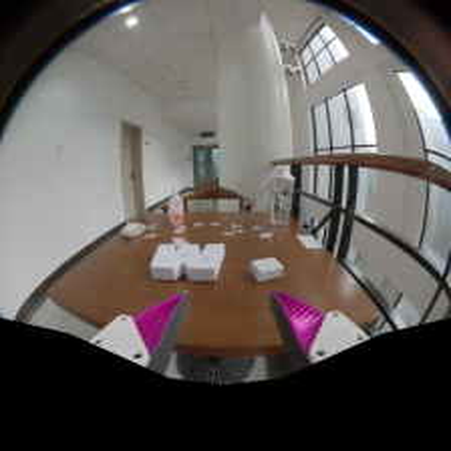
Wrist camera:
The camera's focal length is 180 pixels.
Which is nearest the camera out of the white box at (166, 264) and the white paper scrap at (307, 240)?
white box

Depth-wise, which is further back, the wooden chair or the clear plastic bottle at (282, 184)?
wooden chair

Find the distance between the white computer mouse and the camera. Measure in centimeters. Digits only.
53.3

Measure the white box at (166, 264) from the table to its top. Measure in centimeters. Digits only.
3.6

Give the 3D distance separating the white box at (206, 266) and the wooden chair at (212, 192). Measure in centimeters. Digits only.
109.9

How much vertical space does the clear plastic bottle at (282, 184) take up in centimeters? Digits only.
18.5

